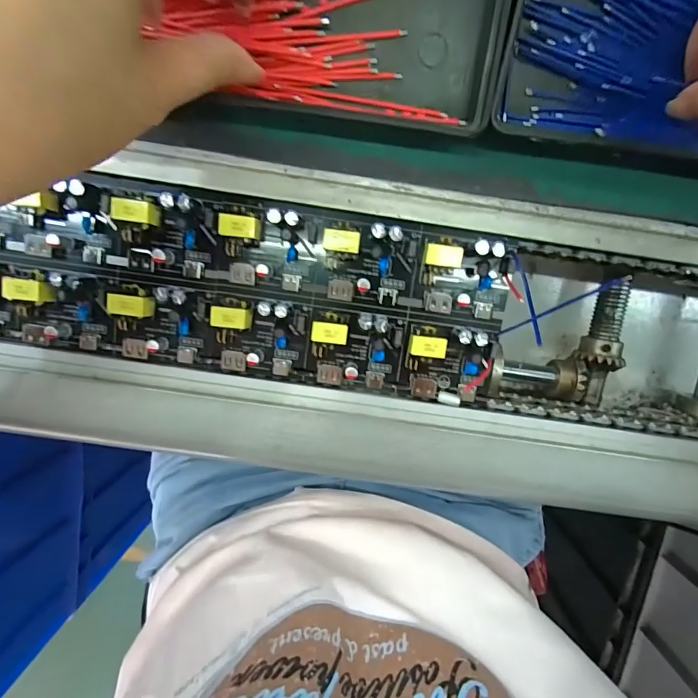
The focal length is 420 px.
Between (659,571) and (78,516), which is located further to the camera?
(78,516)

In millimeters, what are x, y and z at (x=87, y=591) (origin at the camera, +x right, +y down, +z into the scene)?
(-494, 461, 802)

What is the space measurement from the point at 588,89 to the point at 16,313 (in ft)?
1.00

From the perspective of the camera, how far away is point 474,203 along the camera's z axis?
0.20m

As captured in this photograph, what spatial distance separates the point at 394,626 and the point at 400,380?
5.63 inches

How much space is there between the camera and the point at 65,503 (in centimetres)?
69.3

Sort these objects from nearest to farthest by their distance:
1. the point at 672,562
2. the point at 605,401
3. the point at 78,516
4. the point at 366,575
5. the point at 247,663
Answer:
the point at 247,663, the point at 366,575, the point at 605,401, the point at 672,562, the point at 78,516

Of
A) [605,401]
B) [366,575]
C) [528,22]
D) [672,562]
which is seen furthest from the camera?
[672,562]

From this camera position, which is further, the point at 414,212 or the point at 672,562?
the point at 672,562

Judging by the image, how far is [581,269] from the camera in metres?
0.30

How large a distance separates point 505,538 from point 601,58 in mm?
350

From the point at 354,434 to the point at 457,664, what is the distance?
0.433ft

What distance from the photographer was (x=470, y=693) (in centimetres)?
20.3

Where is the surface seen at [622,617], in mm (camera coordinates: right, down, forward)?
(463, 454, 688)

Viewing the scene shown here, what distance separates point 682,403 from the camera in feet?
1.00

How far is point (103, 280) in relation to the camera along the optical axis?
227 millimetres

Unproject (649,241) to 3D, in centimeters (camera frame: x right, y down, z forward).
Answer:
(15.4, -5.5, 20.8)

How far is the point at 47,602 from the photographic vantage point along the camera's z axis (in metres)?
0.70

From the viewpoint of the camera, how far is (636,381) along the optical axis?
1.087 ft

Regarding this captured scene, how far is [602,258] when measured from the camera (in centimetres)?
22.0

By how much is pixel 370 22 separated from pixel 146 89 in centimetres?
10.8

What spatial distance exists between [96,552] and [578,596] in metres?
0.93
